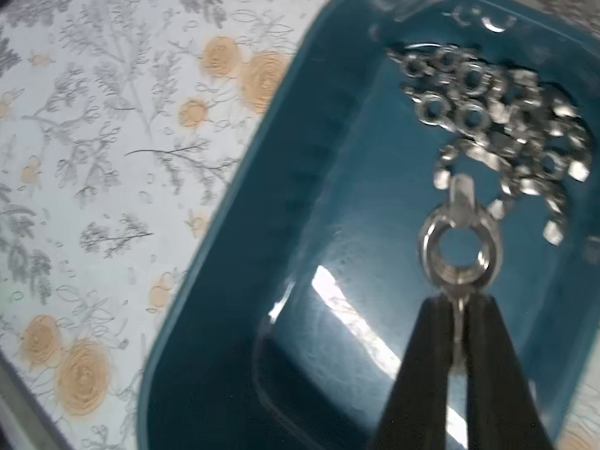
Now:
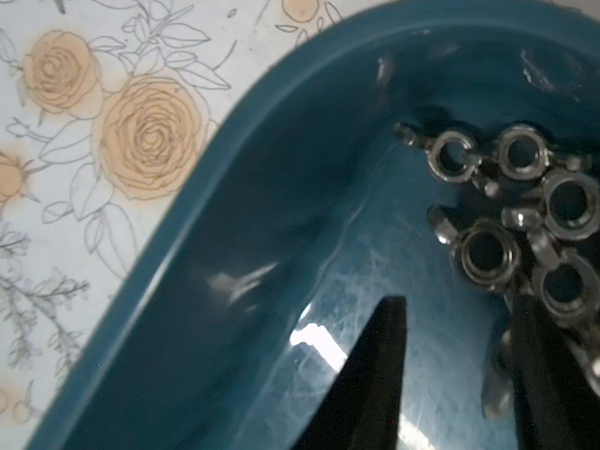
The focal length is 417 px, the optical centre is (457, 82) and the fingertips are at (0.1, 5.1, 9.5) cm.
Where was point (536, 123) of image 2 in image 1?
[452, 43]
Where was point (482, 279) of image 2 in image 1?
[432, 121]
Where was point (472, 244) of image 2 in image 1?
[427, 106]
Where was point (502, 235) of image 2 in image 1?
[441, 100]
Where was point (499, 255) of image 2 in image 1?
[440, 110]
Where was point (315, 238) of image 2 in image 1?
[349, 111]
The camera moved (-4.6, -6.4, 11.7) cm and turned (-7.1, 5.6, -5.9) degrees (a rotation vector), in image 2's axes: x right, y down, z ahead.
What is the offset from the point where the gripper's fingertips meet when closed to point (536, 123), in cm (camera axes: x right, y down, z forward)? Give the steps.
In image 1: (452, 43)
Lens distortion: small
Without the rotation = (452, 43) rotated by (7.1, -5.6, 5.9) degrees = (417, -13)
Parallax in y = -13 − 123 = -136 px
Pixels from centre = -13 − 82 = -95 px
Depth = (focal length × move down − pixels from centre × move ahead) ÷ parallax = (417 × (-6.4) − (-95) × 11.7) ÷ (-136) = (-2668.8 − (-1111.5)) ÷ (-136) = -1557.3 ÷ (-136) = 11.5 cm
Right of the camera = (x − centre x) × depth ÷ focal length = (536 − 457) × 11.5 ÷ 417 = 2.2 cm
Down from the camera = (y − centre y) × depth ÷ focal length = (123 − 82) × 11.5 ÷ 417 = 1.1 cm
From the fingertips = (right, down, depth) − fingertips = (2.2, 1.1, 11.5) − (0.1, 5.1, 9.5) = (2.1, -4.0, 2.0) cm
Would closing now pinch that exact spot? no
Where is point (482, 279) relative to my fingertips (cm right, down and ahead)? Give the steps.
In image 1: (432, 121)
Lens distortion: small
Without the rotation = (432, 121) rotated by (7.1, -5.6, 5.9) degrees = (390, 64)
Parallax in y = 64 − 279 = -215 px
Pixels from centre = 64 − 82 = -18 px
Depth = (focal length × move down − pixels from centre × move ahead) ÷ parallax = (417 × (-6.4) − (-18) × 11.7) ÷ (-215) = (-2668.8 − (-210.6)) ÷ (-215) = -2458.2 ÷ (-215) = 11.4 cm
Right of the camera ≈ 0.7 cm
Down from the camera ≈ 5.0 cm
From the fingertips = (right, down, depth) − fingertips = (0.7, 5.0, 11.4) − (0.1, 5.1, 9.5) = (0.6, -0.1, 1.9) cm
Would closing now pinch that exact spot? no
